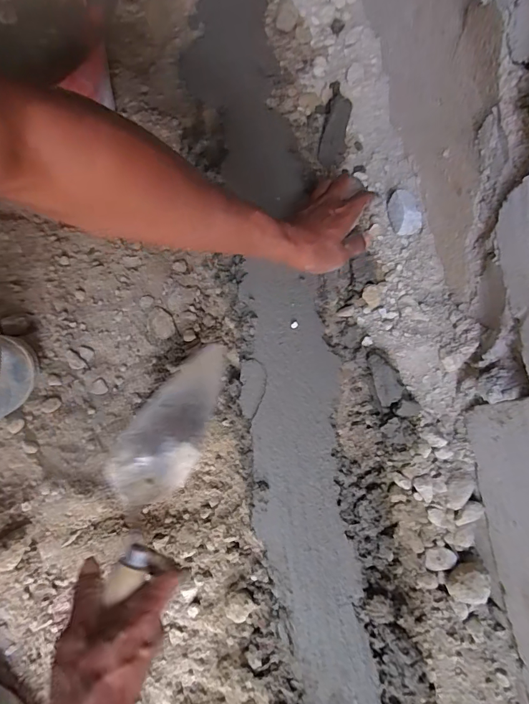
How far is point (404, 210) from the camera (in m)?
0.508
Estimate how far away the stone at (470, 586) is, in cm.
45.9
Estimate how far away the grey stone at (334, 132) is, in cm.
57.3
